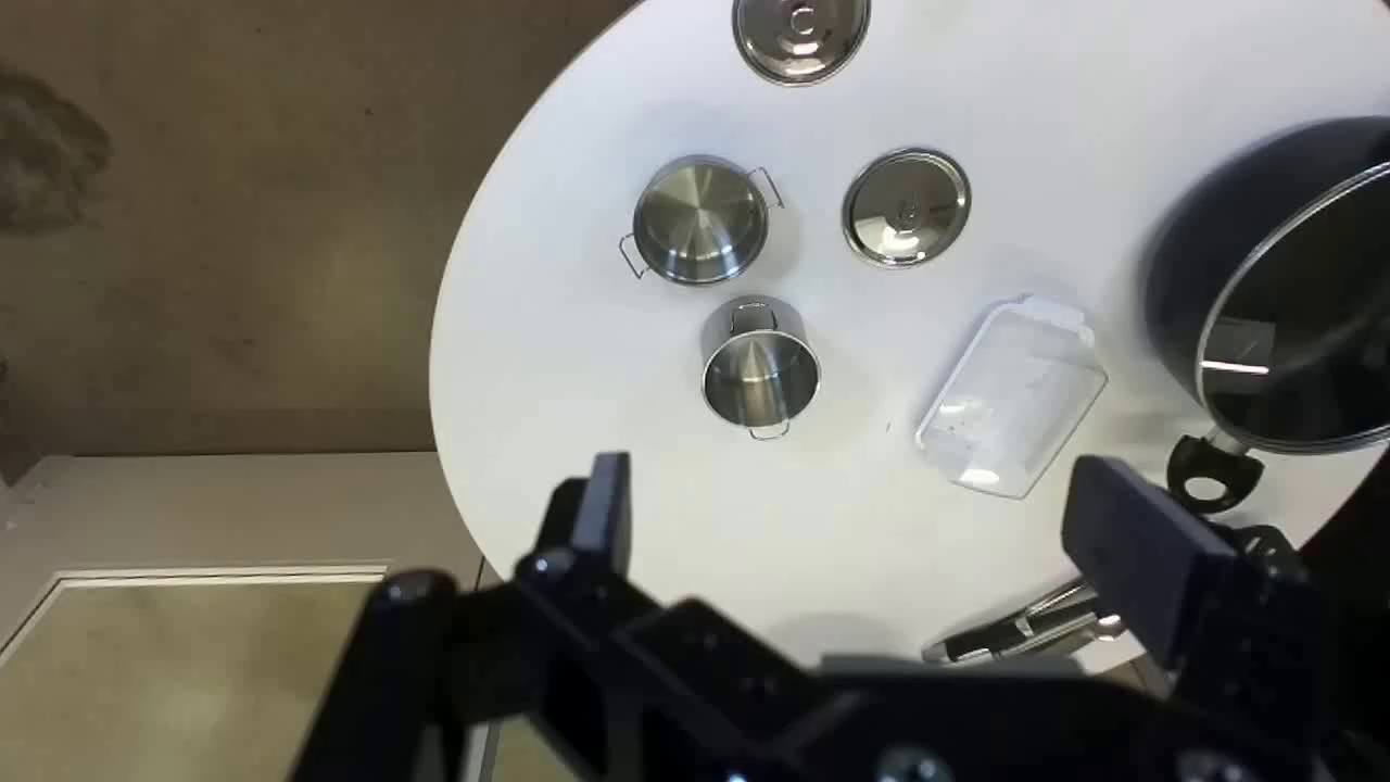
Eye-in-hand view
[request] Width of the wider pot at <700, 219> please. (Unit: millimetres) Tell me briefly.
[reply] Width-wise, the wider pot at <700, 219> comes in at 103 mm.
[request] How far would I have to move to get from the taller silver pot at <759, 376> to the larger lid at <801, 40> in a straight line, in millimetres? Answer in a sentence.
[reply] The straight-line distance between the taller silver pot at <759, 376> and the larger lid at <801, 40> is 260 mm.
